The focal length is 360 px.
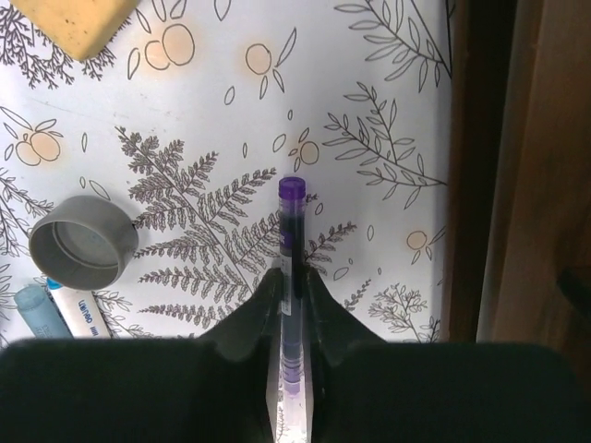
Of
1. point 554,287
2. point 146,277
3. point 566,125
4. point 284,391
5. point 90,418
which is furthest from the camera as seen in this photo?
point 284,391

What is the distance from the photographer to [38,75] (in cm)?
11.2

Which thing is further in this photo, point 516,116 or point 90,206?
point 90,206

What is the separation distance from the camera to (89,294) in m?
0.15

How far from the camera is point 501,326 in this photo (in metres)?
0.11

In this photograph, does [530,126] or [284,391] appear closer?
[530,126]

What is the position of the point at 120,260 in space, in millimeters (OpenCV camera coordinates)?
(-63, 13, 129)

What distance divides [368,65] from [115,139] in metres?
0.09

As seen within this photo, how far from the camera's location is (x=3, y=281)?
6.07 inches

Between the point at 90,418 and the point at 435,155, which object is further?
the point at 435,155

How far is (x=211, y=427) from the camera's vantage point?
0.142 feet

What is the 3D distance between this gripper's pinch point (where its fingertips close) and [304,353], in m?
0.04

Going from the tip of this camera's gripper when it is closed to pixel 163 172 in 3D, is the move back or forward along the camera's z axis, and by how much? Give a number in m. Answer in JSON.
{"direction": "back", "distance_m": 0.021}

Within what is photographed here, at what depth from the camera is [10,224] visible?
140mm

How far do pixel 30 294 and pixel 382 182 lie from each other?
151mm

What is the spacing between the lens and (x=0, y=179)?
130 mm

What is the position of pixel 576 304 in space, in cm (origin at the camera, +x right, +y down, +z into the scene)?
(7.0, 1.9, 8.9)

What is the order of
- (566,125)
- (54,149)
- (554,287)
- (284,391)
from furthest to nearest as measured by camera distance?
(284,391) → (54,149) → (554,287) → (566,125)

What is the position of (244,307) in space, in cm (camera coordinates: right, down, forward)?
(-1.4, 2.2, 9.7)

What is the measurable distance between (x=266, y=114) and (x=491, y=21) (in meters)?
0.07

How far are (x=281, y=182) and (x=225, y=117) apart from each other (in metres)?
0.03

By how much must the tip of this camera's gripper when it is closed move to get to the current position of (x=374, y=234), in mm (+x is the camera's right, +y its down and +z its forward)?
(32, -15, -7)

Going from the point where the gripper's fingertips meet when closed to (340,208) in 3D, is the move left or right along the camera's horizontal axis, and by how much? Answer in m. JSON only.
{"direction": "right", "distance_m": 0.018}

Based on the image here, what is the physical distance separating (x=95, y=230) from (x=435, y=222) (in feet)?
0.40

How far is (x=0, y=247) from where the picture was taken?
145mm

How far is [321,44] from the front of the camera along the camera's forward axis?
0.353 feet
